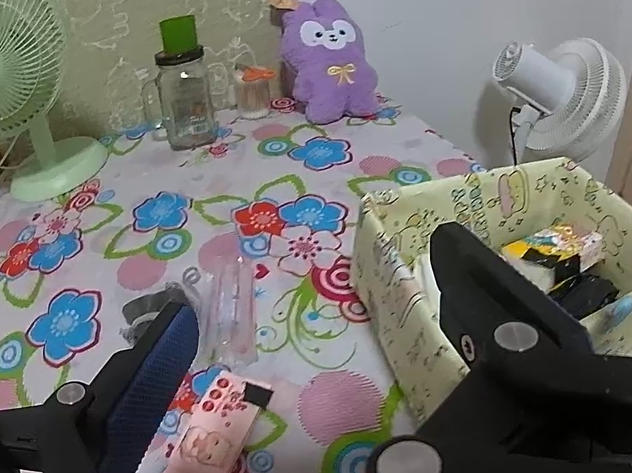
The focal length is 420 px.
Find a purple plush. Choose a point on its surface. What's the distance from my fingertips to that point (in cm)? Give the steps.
Where the fingertips would meet: pixel (354, 300), depth ~ 13.1 cm
Purple plush: pixel (327, 69), depth ~ 61.3 cm
Forward = object depth - fingertip depth = 61.3 - 13.1 = 48.2 cm
Right of the fingertips ~ -4.1 cm
Down from the fingertips ~ -21.7 cm
Total distance = sqrt(forward**2 + right**2 + down**2) = sqrt(48.2**2 + (-4.1)**2 + (-21.7)**2) = 53.0 cm
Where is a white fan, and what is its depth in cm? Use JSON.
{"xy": [563, 103], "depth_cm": 75.7}
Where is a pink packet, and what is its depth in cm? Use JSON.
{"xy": [215, 437], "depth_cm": 21.9}
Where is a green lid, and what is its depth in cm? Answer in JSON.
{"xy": [178, 35], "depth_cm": 50.1}
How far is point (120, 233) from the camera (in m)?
0.41
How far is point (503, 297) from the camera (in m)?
0.07
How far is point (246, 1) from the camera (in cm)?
63.2
